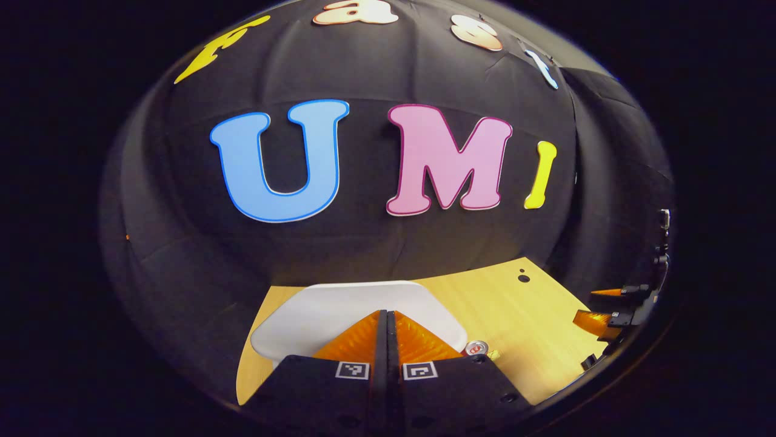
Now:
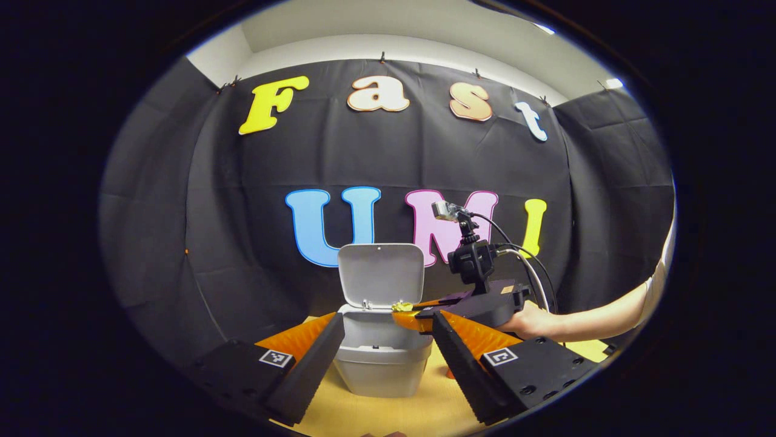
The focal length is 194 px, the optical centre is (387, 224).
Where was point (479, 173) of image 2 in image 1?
[489, 98]
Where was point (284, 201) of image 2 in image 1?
[208, 139]
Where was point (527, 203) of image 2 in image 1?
[540, 144]
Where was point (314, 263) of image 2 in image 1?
[255, 218]
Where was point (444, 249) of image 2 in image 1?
[442, 188]
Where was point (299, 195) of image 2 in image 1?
[227, 125]
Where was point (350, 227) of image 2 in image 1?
[301, 159]
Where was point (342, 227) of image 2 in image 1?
[291, 162]
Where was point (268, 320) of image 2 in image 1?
[229, 298]
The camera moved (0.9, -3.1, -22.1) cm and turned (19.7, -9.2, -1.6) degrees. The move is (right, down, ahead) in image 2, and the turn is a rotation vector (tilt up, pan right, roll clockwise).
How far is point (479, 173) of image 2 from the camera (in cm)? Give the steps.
Match in image 1: (489, 98)
Lens distortion: too large to triangulate
Estimated depth ≈ 64.7 cm
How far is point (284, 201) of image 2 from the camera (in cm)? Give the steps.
Match in image 1: (208, 139)
Lens distortion: too large to triangulate
Estimated depth ≈ 61.9 cm
